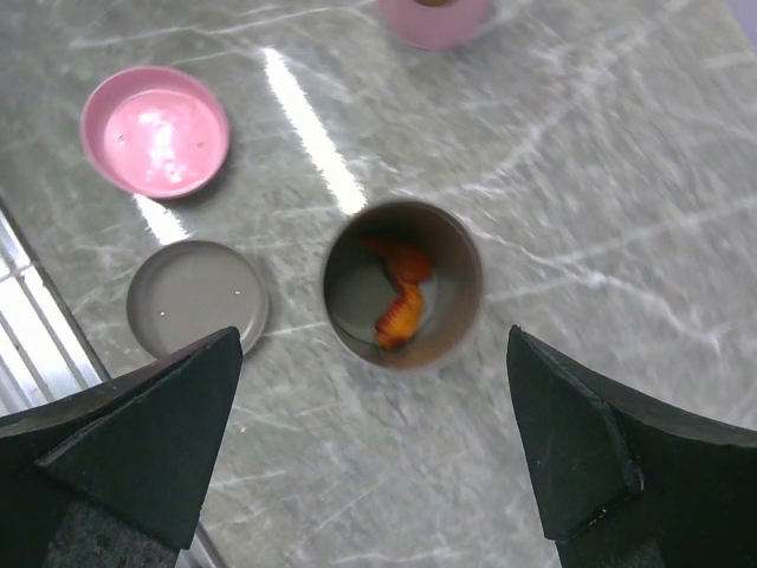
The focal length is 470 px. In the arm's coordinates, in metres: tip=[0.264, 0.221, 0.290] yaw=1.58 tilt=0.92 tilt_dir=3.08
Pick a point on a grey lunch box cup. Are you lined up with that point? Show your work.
Grey lunch box cup: at (464, 310)
Where the gripper would land if lowered vertically: (356, 313)
Error right in the image ≈ 0.068 m
Error up in the image ≈ 0.006 m
Image right, in the arm's axes = (cos(yaw), sin(yaw)) = (cos(1.58), sin(1.58)) = (-0.009, 1.000)
Image up, in the arm's axes = (-sin(yaw), cos(yaw)) = (-1.000, -0.009)
Move = error right × image right + error up × image up = 0.068 × (-0.009, 1.000) + 0.006 × (-1.000, -0.009) = (-0.007, 0.068) m
Target = tip + move = (0.264, 0.221) + (-0.007, 0.068) = (0.257, 0.289) m
Distance to move = √((-0.007)² + 0.068²) = 0.068 m
Lined up (within 0.02 m)? 0.068 ≥ 0.02, so no
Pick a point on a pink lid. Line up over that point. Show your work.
Pink lid: at (155, 131)
Where the gripper would land if lowered vertically: (356, 313)
Error right in the image ≈ -0.177 m
Error up in the image ≈ 0.159 m
Image right, in the arm's axes = (cos(yaw), sin(yaw)) = (cos(1.58), sin(1.58)) = (-0.009, 1.000)
Image up, in the arm's axes = (-sin(yaw), cos(yaw)) = (-1.000, -0.009)
Move = error right × image right + error up × image up = -0.177 × (-0.009, 1.000) + 0.159 × (-1.000, -0.009) = (-0.157, -0.178) m
Target = tip + move = (0.264, 0.221) + (-0.157, -0.178) = (0.107, 0.043) m
Distance to move = √((-0.157)² + (-0.178)²) = 0.237 m
Lined up already (within 0.02 m)? 0.237 ≥ 0.02, so no
